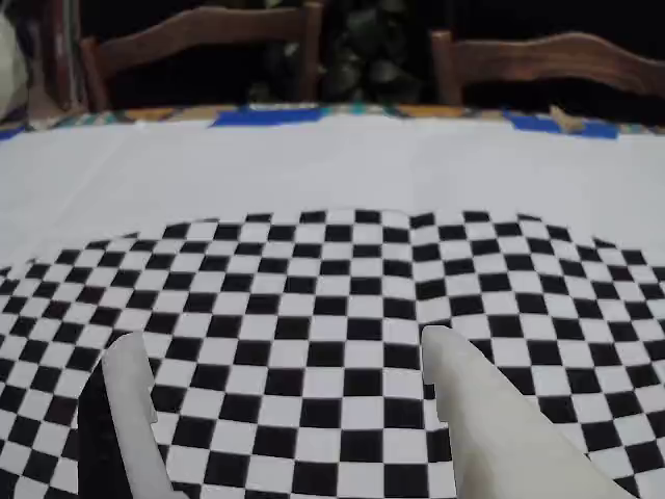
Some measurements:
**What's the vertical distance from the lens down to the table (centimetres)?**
21 cm

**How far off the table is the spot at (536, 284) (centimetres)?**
0 cm

